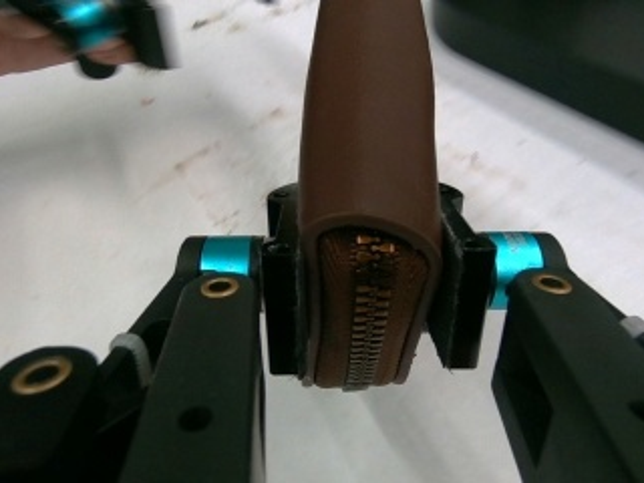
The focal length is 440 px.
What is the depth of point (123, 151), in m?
0.287
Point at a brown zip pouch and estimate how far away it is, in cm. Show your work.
Pixel: (369, 180)
Opposite edges: (300, 194), (437, 194)
Span in pixels = 437 - 300 = 137 px
Physical span ≈ 2.8 cm
Distance = focal length * physical span / span in pixels = 440 * 2.8 / 137 = 9.0 cm
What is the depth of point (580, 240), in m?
0.177
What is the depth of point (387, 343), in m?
0.098
